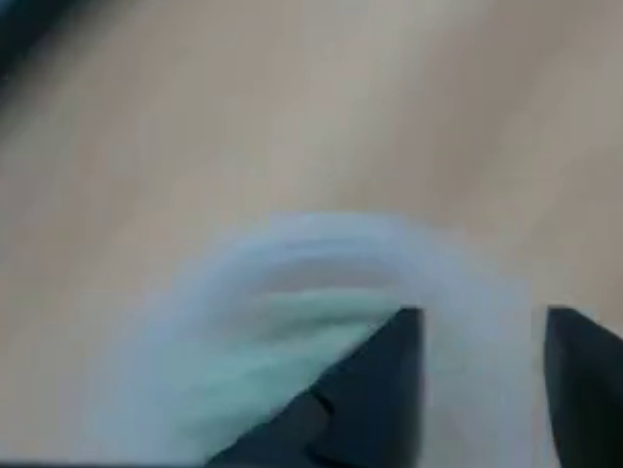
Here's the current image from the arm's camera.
Question: Of the spot at column 221, row 48 and the spot at column 581, row 377, which lies nearer to the camera?
Answer: the spot at column 581, row 377

Question: Order the spot at column 333, row 422 and the spot at column 99, row 9 by distance to the camera: which is closest?
Answer: the spot at column 333, row 422

Question: Next, the distance between the spot at column 411, row 274 and the spot at column 48, row 305. (Unit: meters)
Answer: 0.115 metres

Question: From the camera, how far is the spot at column 48, row 305, in meters?
Answer: 0.221 metres

Question: Next, the distance between the spot at column 99, row 9 and the spot at column 581, row 377. (Unit: meters)
Answer: 0.212 metres

Question: How far is the spot at column 333, row 422 located from the spot at column 221, row 48, in meters?
Answer: 0.190 metres

